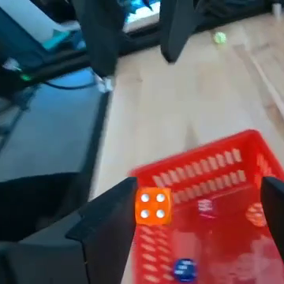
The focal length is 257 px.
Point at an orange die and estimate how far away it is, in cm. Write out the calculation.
Position in the image: (152, 206)
Edge pixels: (153, 187), (153, 225)
Size in pixels = 225 - 187 = 38 px
Physical size ≈ 1.5 cm
Distance = focal length * physical size / size in pixels = 257 * 1.5 / 38 = 10.1 cm
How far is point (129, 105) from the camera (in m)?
0.39
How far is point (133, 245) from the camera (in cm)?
16.6
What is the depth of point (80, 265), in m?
0.06
